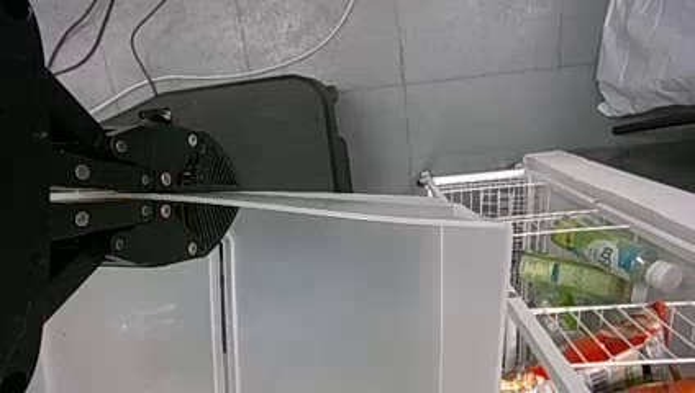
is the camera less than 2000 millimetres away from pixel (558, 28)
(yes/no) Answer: yes
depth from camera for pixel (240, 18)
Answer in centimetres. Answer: around 94.2 centimetres
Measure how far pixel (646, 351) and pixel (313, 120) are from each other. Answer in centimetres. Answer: around 56.6 centimetres
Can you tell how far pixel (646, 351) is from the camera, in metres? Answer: around 0.339 metres
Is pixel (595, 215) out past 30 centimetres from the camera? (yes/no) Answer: yes
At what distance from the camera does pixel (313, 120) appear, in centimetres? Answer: around 67.3 centimetres
